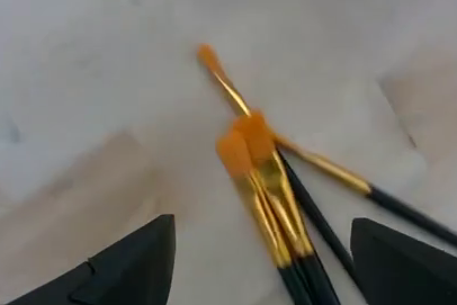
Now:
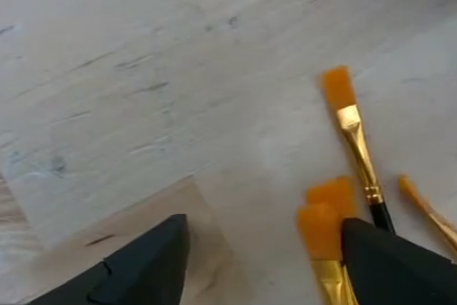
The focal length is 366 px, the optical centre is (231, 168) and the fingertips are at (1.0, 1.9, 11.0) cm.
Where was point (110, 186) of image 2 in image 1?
[60, 144]
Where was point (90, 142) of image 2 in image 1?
[38, 111]
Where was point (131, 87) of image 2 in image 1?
[64, 62]
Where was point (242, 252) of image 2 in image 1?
[176, 181]
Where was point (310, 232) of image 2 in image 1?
[227, 156]
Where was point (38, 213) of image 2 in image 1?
[4, 175]
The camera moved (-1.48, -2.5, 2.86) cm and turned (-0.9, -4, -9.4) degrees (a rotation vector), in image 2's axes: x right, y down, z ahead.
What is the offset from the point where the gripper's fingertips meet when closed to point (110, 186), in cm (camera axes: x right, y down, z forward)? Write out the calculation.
Match in image 1: (60, 144)
Lens distortion: small
Corrected for the turn = (60, 144) rotated by (0.9, 4, 9.4) degrees = (96, 114)
Shift in y = 114 - 186 = -72 px
Pixels from centre = 114 - 168 = -54 px
Depth = (focal length * move down - pixels from centre * move ahead) / shift = (366 * (-2.5) - (-54) * 2.86) / (-72) = (-915 - (-154.44)) / (-72) = -760.56 / (-72) = 10.6 cm
Right of the camera = (x - centre x) * depth / focal length = (110 - 231) * 10.6 / 366 = -3.5 cm
Down from the camera = (y - centre y) * depth / focal length = (186 - 168) * 10.6 / 366 = 0.5 cm
Offset = (right, down, depth) - fingertips = (-3.5, 0.5, 10.6) - (1.0, 1.9, 11.0) = (-4.5, -1.4, -0.4) cm
Is that point where the fingertips would close? maybe
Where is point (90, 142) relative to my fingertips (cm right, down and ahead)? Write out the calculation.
Match in image 1: (38, 111)
Lens distortion: small
Corrected for the turn = (38, 111) rotated by (0.9, 4, 9.4) degrees = (81, 79)
Shift in y = 79 - 142 = -63 px
Pixels from centre = 79 - 168 = -89 px
Depth = (focal length * move down - pixels from centre * move ahead) / shift = (366 * (-2.5) - (-89) * 2.86) / (-63) = (-915 - (-254.54)) / (-63) = -660.46 / (-63) = 10.5 cm
Right of the camera = (x - centre x) * depth / focal length = (90 - 231) * 10.5 / 366 = -4.0 cm
Down from the camera = (y - centre y) * depth / focal length = (142 - 168) * 10.5 / 366 = -0.7 cm
Offset = (right, down, depth) - fingertips = (-4.0, -0.7, 10.5) - (1.0, 1.9, 11.0) = (-5.0, -2.6, -0.5) cm
Is that point where the fingertips would close? no
